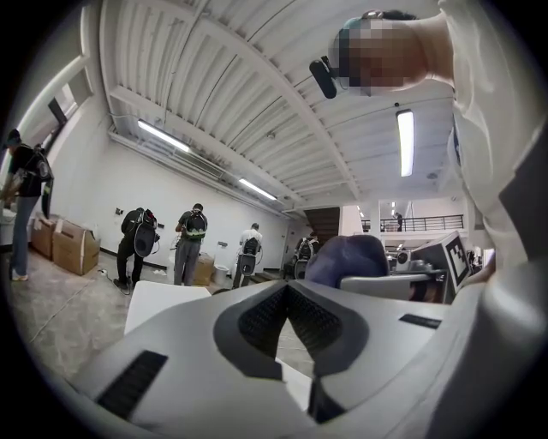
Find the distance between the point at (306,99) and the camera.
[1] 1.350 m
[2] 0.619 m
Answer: [1]
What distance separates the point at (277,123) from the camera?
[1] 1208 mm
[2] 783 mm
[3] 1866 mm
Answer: [3]
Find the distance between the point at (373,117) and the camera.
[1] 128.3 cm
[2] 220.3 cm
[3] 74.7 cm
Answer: [1]
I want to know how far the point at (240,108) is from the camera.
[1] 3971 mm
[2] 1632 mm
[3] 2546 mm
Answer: [2]
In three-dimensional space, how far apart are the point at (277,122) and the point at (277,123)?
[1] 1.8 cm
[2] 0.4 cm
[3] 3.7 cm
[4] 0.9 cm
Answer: [3]
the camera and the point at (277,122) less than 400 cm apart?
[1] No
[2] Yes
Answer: [2]
